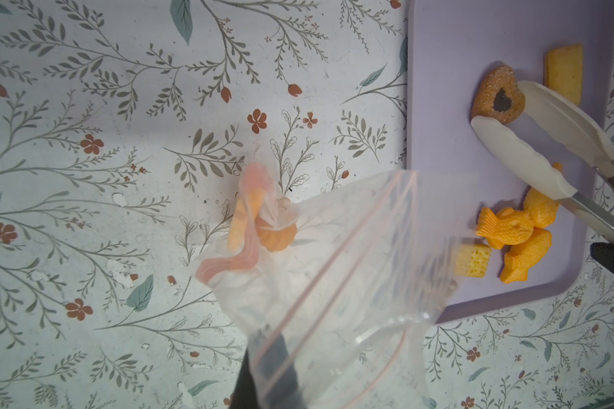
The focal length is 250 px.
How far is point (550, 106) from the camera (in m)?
0.22
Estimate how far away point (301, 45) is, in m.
0.20
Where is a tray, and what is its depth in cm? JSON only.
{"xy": [474, 28], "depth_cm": 21.4}
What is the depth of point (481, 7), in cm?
21.2
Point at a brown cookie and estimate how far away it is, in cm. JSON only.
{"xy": [498, 102], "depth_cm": 22.3}
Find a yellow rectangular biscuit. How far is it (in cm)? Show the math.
Location: (474, 254)
Edge pixels: (471, 276), (474, 244)
Apparent size = sqrt((474 - 471)**2 + (276 - 244)**2) = 32 px
Real size ~ 3.3 cm
Distance from the camera = focal length * real size / apparent size = 250 * 3.3 / 32 = 25.8 cm
